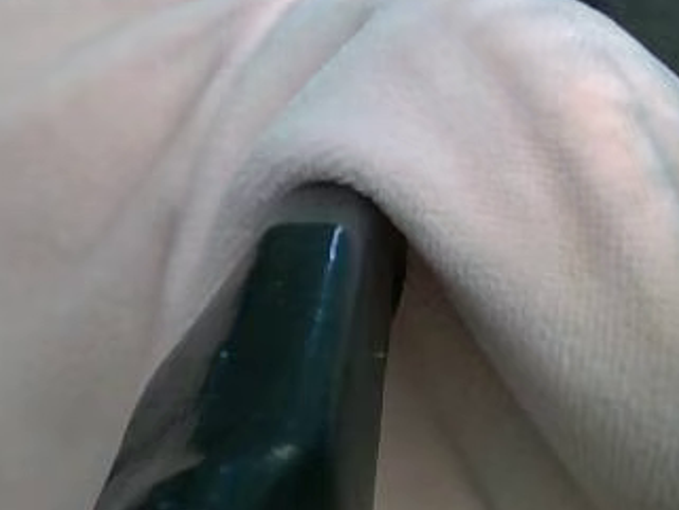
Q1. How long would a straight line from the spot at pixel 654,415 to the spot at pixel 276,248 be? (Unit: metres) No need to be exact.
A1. 0.04 metres

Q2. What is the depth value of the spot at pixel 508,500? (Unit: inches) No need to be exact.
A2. 4 inches

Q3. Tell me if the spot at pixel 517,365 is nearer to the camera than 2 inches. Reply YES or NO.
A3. NO

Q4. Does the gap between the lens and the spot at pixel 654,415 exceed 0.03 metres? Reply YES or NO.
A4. YES

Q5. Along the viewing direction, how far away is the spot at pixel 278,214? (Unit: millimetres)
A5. 81 millimetres

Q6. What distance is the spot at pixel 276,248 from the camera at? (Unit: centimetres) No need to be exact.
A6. 7 centimetres

